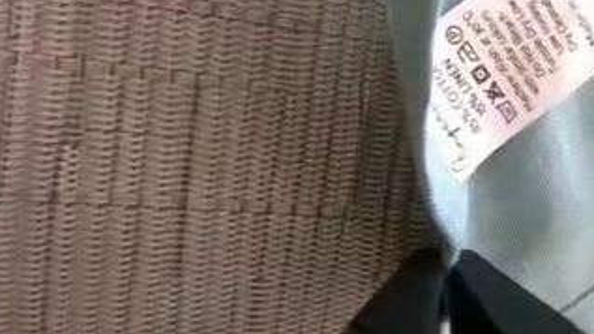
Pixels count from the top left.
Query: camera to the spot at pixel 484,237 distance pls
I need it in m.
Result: 0.113 m
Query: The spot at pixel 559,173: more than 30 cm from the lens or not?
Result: no
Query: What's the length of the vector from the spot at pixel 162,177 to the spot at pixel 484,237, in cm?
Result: 5.9 cm
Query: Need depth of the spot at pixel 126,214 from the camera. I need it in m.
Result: 0.106 m
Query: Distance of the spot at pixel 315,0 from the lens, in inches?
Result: 4.1 in
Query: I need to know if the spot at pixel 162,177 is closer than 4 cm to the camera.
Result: no
